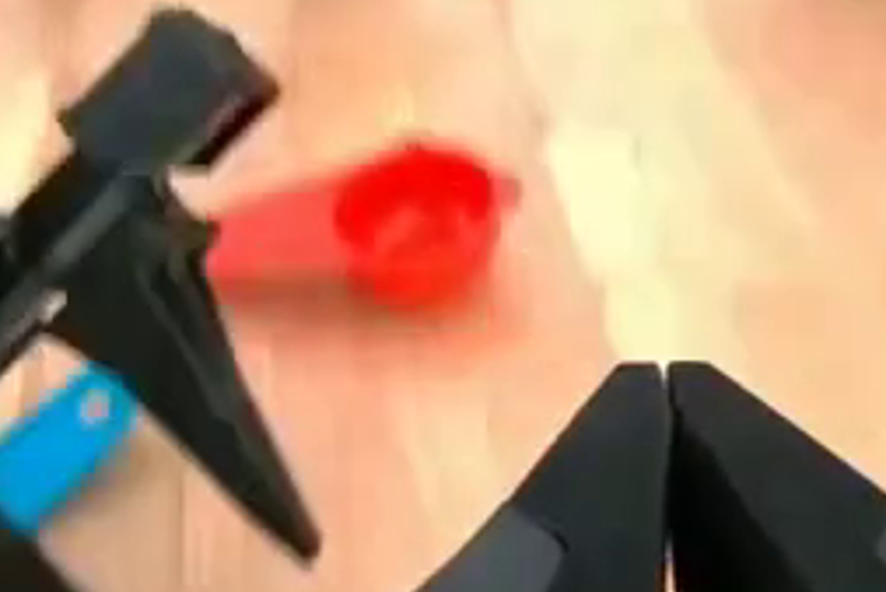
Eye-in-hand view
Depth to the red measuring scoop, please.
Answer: 40 cm
